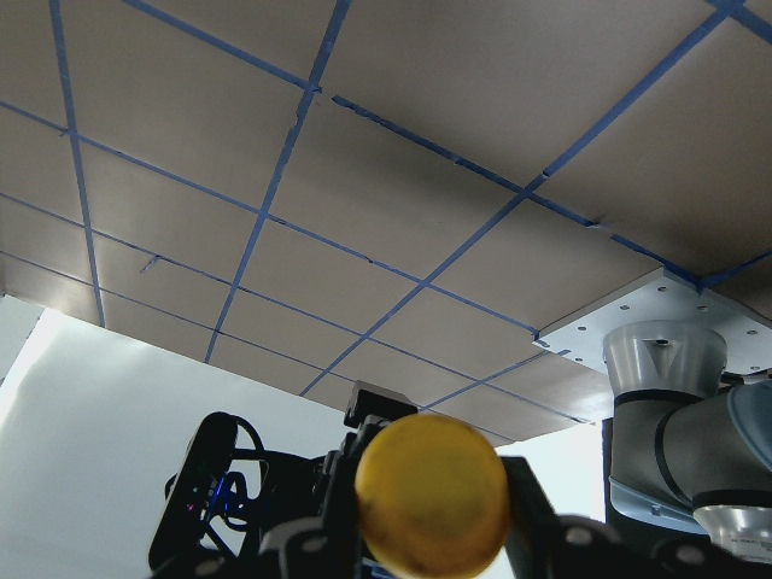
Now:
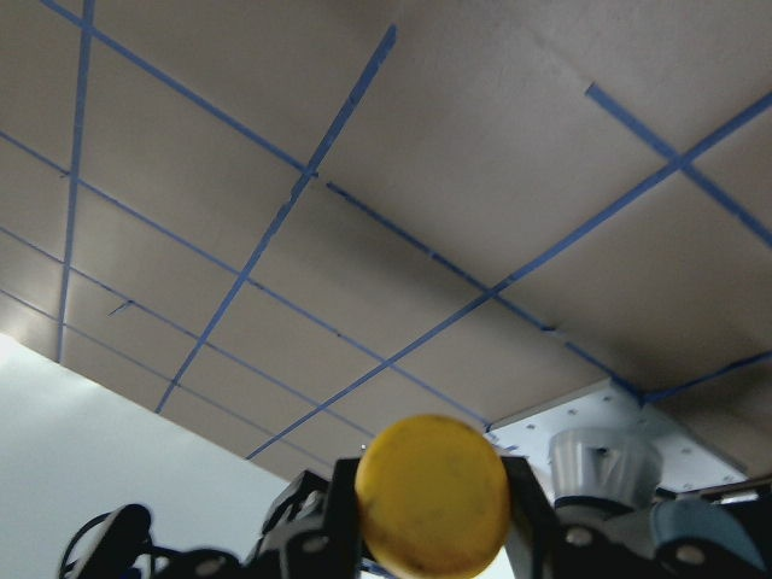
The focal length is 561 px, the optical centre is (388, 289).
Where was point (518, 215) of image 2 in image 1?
[546, 99]
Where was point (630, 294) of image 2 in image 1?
[680, 172]
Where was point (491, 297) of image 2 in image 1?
[526, 197]
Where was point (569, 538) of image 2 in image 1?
on the gripper
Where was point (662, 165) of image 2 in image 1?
[710, 14]
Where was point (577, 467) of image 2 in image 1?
[635, 362]
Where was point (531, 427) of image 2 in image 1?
[582, 329]
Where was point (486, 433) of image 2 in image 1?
[535, 341]
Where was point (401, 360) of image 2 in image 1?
[438, 278]
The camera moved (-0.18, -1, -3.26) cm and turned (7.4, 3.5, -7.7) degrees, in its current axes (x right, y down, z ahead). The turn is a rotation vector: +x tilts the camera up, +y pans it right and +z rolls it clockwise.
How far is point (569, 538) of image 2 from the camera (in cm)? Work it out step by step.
In image 1: it moves with the camera, so can't triangulate
Depth ≈ 11.1 cm
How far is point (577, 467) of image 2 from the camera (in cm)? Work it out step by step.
In image 1: (635, 362)
Lens distortion: small
Corrected for the turn = (635, 362) rotated by (-7.4, -3.5, 7.7) degrees = (585, 465)
Shift in x = 585 − 577 = 8 px, too small to triangulate
Depth ≈ 74.0 cm
